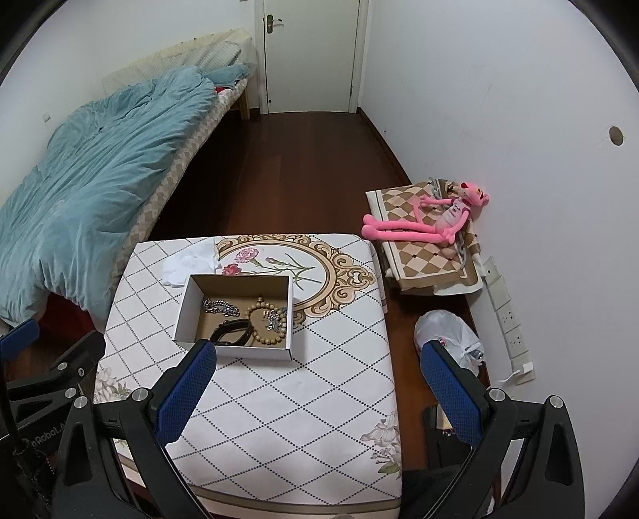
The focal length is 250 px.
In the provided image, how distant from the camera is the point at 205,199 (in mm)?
1249

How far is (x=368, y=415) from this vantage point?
1.082 ft

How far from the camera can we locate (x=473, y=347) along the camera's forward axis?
645 millimetres

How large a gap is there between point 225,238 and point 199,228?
2.440ft

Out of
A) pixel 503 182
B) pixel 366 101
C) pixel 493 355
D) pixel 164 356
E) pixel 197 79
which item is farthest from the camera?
pixel 366 101

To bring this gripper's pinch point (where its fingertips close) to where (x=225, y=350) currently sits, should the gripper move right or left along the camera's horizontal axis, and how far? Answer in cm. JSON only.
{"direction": "left", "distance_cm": 13.8}

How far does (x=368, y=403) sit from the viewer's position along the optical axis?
34.0cm

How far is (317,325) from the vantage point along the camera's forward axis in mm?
414

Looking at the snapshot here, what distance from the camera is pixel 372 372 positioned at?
14.53 inches

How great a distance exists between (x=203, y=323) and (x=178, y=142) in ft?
2.328

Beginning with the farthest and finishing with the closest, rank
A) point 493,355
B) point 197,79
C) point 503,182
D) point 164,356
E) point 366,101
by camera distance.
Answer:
point 366,101 > point 197,79 > point 493,355 > point 503,182 > point 164,356

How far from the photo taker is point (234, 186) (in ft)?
4.322

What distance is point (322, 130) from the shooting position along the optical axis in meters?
1.782

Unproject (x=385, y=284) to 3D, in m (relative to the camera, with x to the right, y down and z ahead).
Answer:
(0.272, 0.053, 0.969)

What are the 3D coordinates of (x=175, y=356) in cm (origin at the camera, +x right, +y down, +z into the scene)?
(-25.0, 14.8, 36.2)

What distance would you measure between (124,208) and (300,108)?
210.1 cm

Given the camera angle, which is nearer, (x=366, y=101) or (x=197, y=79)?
(x=197, y=79)

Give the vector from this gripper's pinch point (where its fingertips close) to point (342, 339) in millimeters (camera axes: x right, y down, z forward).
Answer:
(39, 77, 271)

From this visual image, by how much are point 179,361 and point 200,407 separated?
0.090 meters

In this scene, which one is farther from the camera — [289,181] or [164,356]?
[289,181]

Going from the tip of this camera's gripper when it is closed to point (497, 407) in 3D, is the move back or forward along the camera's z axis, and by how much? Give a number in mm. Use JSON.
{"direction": "back", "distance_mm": 73}

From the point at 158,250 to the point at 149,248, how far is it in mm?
30

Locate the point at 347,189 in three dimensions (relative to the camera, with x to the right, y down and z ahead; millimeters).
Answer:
(166, -461, 1330)

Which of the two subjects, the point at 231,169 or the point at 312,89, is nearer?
the point at 231,169

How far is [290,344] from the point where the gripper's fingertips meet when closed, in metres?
0.211

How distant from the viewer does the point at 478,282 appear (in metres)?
0.733

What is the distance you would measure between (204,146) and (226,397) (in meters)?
1.894
